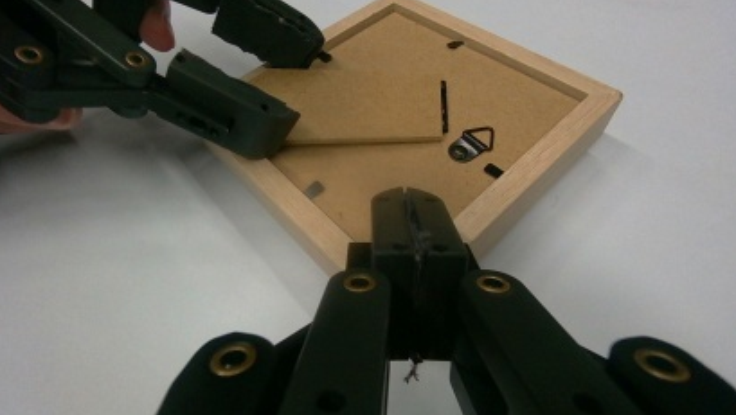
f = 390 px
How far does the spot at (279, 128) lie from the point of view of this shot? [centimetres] 12.9 centimetres.
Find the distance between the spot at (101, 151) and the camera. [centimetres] 19.1 centimetres.
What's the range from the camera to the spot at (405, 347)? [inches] 3.0 inches.
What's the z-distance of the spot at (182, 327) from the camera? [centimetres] 13.7 centimetres.
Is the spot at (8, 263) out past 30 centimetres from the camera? No.
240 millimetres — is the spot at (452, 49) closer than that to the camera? Yes.
